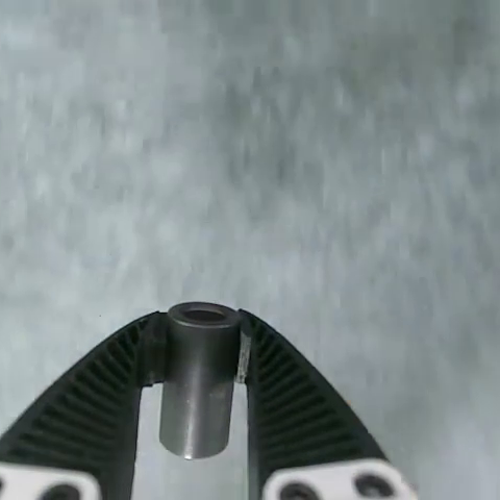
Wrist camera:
- Find the true width of the dark grey metal cylinder sleeve at (198, 375). Answer in metres.
= 0.018
- How long is the dark grey metal cylinder sleeve at (198, 375) at its longest point? Answer in metres.
= 0.040
